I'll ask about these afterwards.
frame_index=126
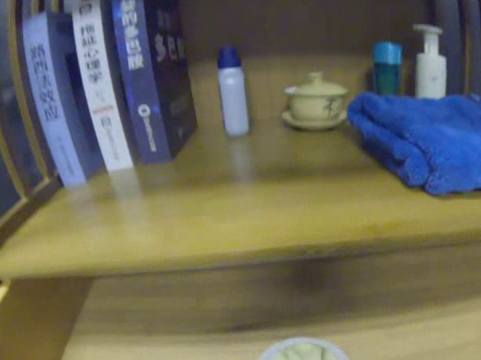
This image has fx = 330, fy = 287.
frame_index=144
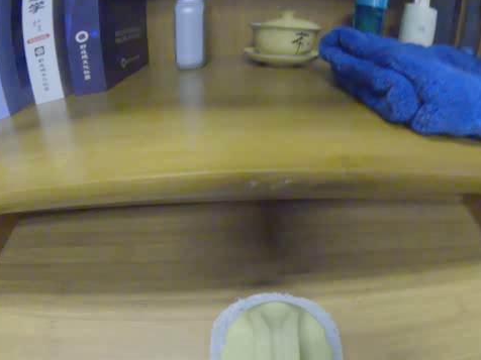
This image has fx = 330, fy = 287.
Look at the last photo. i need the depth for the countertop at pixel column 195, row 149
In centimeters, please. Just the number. 15.9
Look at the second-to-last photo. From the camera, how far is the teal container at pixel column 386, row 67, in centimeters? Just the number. 39.6
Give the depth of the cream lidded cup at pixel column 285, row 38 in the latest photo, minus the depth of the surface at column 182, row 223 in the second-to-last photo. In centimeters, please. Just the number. 9.0
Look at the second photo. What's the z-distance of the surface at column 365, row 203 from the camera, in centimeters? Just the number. 30.9
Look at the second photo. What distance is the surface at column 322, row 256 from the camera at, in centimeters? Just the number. 24.8
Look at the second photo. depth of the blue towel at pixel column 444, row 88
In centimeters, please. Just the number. 16.5
